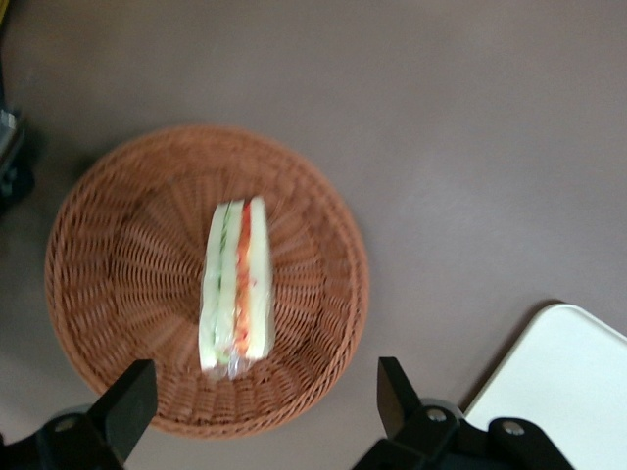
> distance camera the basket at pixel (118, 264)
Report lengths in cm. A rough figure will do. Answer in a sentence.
The z-distance from the camera to the basket at pixel (118, 264) is 38 cm.
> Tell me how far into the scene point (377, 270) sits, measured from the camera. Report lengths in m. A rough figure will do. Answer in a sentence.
Relative to the camera, point (377, 270) sits at a depth of 0.40 m.
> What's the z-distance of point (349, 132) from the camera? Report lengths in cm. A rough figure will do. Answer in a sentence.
Seen from the camera, point (349, 132) lies at a depth of 38 cm.
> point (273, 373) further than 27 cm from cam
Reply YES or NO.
YES.
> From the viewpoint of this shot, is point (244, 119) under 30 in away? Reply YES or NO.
YES.
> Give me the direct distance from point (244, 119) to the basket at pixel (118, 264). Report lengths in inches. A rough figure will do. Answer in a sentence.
The vector from point (244, 119) to the basket at pixel (118, 264) has a length of 8 in.
